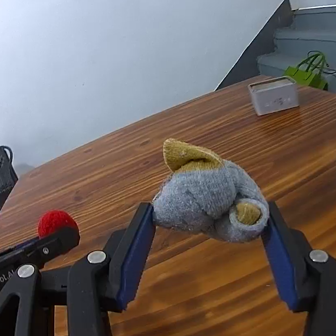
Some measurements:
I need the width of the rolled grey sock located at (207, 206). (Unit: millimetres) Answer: Roughly 46 millimetres
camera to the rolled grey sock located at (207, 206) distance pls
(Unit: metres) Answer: Roughly 0.097 metres
